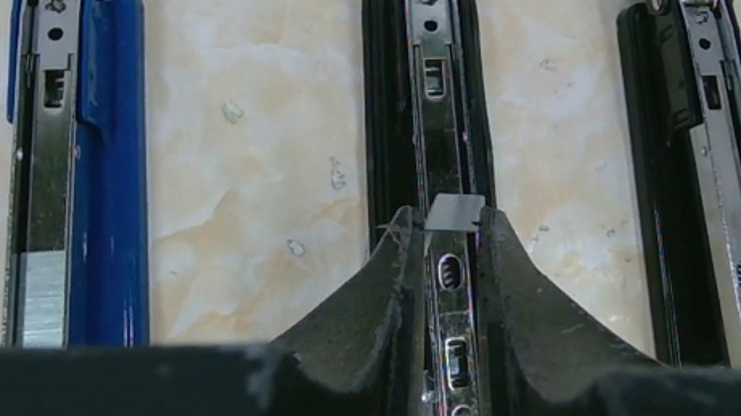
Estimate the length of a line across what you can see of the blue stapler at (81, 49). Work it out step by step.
Physical size ~ 3.6 cm
Endpoints: (12, 49), (142, 49)
Apparent size = 142 - 12 = 130 px
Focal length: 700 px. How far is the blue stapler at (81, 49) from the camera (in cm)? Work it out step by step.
Distance from the camera = focal length * physical size / apparent size = 700 * 3.6 / 130 = 19.4 cm
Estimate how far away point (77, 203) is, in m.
0.186
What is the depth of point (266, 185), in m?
0.214
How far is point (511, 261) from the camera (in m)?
0.111
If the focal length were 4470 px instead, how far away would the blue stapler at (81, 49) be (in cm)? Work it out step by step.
Distance from the camera = focal length * physical size / apparent size = 4470 * 3.6 / 130 = 123.8 cm
